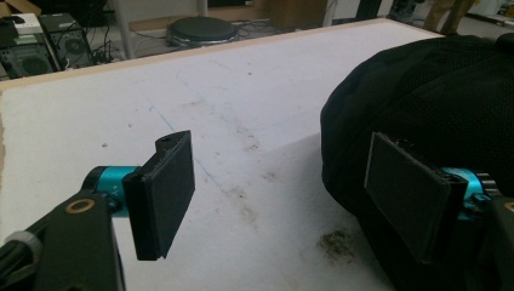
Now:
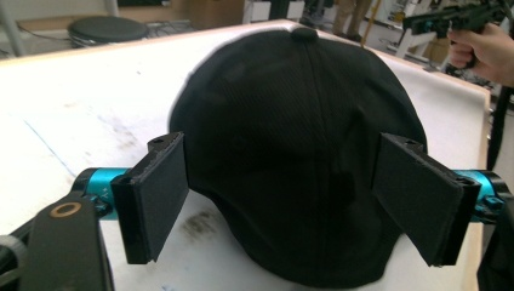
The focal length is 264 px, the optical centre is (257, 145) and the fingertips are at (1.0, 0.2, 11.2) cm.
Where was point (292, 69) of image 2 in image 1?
[510, 87]
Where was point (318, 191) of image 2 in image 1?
out of view
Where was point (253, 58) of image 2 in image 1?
[450, 72]
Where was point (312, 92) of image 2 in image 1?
out of view
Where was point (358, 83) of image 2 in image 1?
out of view
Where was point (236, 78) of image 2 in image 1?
[435, 96]
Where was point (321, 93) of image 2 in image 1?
out of view
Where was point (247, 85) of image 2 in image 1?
[454, 105]
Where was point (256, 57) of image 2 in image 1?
[453, 71]
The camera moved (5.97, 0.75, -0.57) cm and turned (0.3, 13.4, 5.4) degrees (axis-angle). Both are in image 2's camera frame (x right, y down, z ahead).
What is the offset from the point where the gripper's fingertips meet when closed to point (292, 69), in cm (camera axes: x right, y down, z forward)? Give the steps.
Match in image 1: (510, 87)
Lens distortion: small
With the camera's turn undone = (510, 87) rotated by (-0.3, -13.4, -5.4) degrees = (407, 81)
Disparity in x = 407 − 292 = 115 px
Pixels from centre = 407 − 257 = 150 px
Depth = (focal length × move right − pixels from centre × move ahead) ÷ disparity = (264 × 5.97 − 150 × (-0.57)) ÷ 115 = (1576.08 − (-85.5)) ÷ 115 = 1661.58 ÷ 115 = 14.4 cm
Right of the camera = (x − centre x) × depth ÷ focal length = (292 − 257) × 14.4 ÷ 264 = 1.9 cm
Down from the camera = (y − centre y) × depth ÷ focal length = (69 − 145) × 14.4 ÷ 264 = -4.1 cm
Offset = (right, down, depth) − fingertips = (1.9, -4.1, 14.4) − (1.0, 0.2, 11.2) = (0.9, -4.3, 3.2) cm
Between the fingers? no
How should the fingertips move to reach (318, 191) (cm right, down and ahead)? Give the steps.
Match in image 1: out of view, so can't triangulate
Depth by eye ≈ 13.8 cm
Right of the camera = (x − centre x) × depth ÷ focal length = (318 − 257) × 13.8 ÷ 264 = 3.2 cm
Down from the camera = (y − centre y) × depth ÷ focal length = (191 − 145) × 13.8 ÷ 264 = 2.4 cm
Offset = (right, down, depth) − fingertips = (3.2, 2.4, 13.8) − (1.0, 0.2, 11.2) = (2.2, 2.2, 2.6) cm
Between the fingers? no
